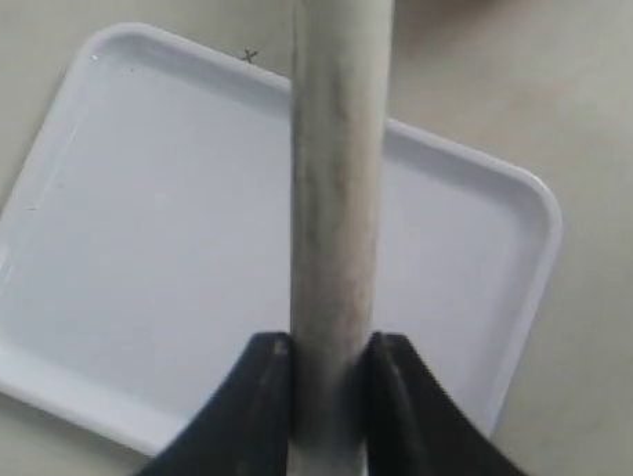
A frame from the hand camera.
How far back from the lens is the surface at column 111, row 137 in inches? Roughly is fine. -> 14in.
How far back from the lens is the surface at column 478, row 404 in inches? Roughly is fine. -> 13in.
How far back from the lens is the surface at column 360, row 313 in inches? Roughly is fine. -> 4in.
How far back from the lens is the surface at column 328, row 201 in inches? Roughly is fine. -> 4in.
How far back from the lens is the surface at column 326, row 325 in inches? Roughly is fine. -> 4in.
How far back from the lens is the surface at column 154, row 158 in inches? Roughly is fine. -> 14in.
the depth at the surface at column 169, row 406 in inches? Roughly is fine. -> 14in.
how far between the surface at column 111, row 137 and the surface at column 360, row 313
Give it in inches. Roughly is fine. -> 11in.
